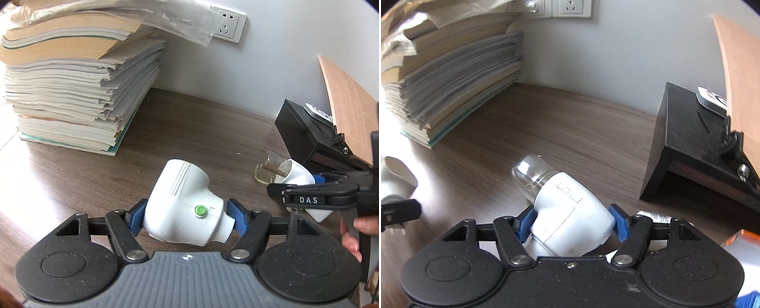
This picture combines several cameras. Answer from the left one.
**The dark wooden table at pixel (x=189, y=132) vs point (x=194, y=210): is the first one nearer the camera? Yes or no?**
no

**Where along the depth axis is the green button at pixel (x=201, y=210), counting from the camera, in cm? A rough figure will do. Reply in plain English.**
Along the camera's viewing axis, the green button at pixel (x=201, y=210) is 11 centimetres out.

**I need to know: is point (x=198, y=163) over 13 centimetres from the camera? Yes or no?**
yes

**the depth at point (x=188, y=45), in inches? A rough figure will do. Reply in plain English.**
The estimated depth of point (x=188, y=45) from the camera is 14 inches.

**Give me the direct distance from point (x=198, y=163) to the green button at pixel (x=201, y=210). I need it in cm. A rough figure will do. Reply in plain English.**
In the real scene, point (x=198, y=163) and the green button at pixel (x=201, y=210) are separated by 15 centimetres, point to point.

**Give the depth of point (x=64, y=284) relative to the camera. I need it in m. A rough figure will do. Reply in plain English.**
The z-distance from the camera to point (x=64, y=284) is 0.04 metres.

